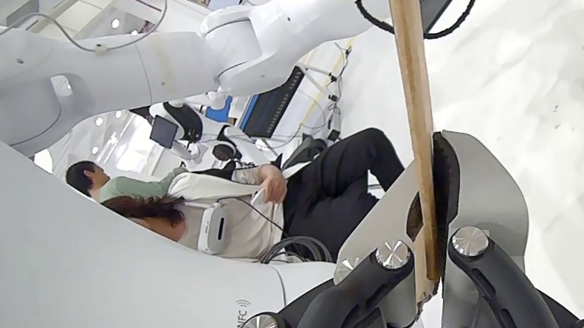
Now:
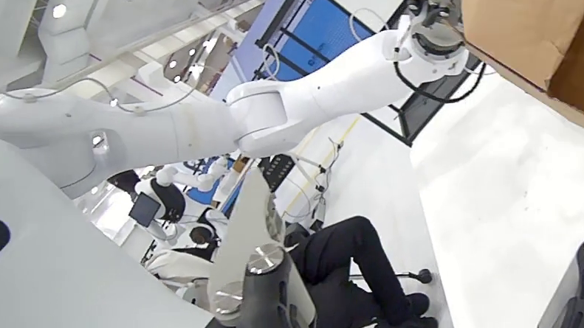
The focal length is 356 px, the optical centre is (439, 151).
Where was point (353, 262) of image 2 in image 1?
[370, 173]
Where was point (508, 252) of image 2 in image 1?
[528, 180]
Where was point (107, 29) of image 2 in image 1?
out of view
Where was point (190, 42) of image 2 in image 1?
out of view
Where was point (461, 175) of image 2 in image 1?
[473, 87]
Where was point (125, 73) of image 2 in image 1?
out of view
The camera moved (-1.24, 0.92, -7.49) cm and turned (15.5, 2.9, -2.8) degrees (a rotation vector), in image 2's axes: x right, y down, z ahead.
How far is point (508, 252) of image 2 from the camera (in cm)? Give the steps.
Same point in image 1: (528, 180)
Lens distortion: small
Without the rotation = (528, 180) rotated by (-15.5, -2.9, 2.8) degrees = (510, 285)
Shift in y = 285 - 252 = 33 px
Pixels from centre = 285 - 151 = 134 px
Depth = (focal length · move down - pixels from centre · move ahead) / shift = (356 · 0.92 - 134 · (-7.49)) / 33 = (327.52 - (-1003.66)) / 33 = 1331.18 / 33 = 40.3 cm
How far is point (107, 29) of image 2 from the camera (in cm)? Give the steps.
Same point in image 1: out of view, so can't triangulate
Depth ≈ 419.5 cm
